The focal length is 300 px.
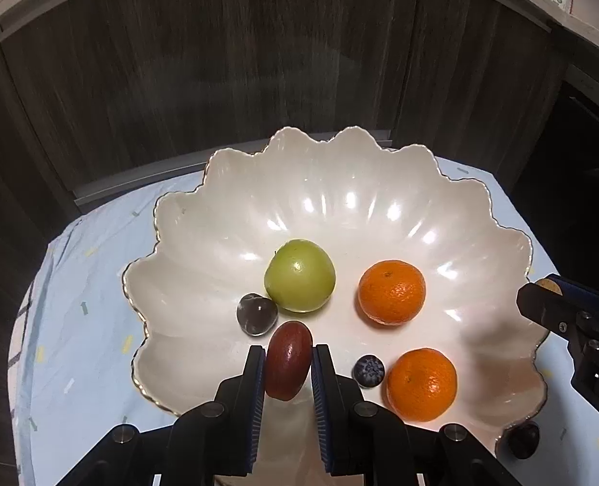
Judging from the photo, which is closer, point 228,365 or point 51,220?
point 228,365

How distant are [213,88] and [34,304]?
1.157ft

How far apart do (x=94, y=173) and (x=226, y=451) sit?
497 mm

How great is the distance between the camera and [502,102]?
1.552ft

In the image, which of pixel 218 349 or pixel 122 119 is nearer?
pixel 218 349

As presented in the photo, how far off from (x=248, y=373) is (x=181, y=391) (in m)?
0.07

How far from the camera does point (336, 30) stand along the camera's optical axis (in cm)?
34.0

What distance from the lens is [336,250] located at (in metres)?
0.25

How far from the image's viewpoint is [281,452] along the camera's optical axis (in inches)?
5.08

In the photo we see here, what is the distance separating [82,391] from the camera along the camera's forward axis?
6.33 inches

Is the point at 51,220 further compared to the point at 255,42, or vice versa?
the point at 51,220

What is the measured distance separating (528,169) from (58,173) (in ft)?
3.28

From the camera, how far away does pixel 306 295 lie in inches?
7.33

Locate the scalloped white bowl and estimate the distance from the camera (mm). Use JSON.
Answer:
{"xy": [340, 193], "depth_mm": 264}

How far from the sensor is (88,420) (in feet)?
0.48

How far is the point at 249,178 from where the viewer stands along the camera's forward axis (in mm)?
241

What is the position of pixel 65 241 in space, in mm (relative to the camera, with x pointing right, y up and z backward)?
(-258, 11, -254)

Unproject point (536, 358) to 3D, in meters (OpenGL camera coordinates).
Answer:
(0.156, -0.068, -0.135)
